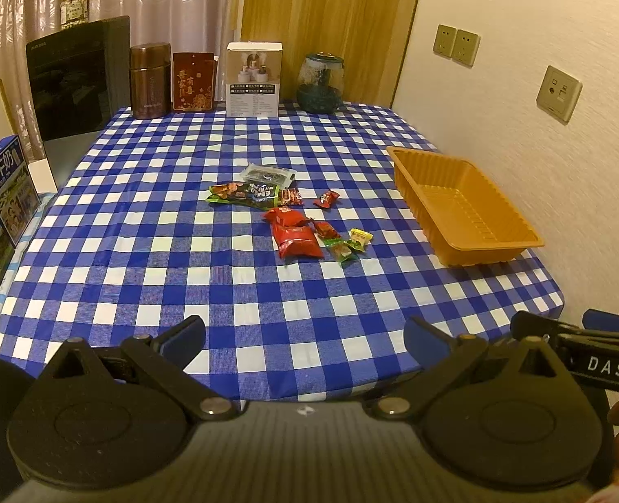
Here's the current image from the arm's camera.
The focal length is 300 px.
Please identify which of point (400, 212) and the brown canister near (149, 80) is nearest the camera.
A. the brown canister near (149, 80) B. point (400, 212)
B
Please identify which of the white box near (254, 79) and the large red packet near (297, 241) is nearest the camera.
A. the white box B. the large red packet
B
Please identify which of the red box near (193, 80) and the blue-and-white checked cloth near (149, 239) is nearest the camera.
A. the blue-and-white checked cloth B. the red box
A
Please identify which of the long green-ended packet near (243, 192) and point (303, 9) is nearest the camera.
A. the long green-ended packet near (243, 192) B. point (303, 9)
A
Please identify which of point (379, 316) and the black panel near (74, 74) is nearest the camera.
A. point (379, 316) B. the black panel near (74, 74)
A
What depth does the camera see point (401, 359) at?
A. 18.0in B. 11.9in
B
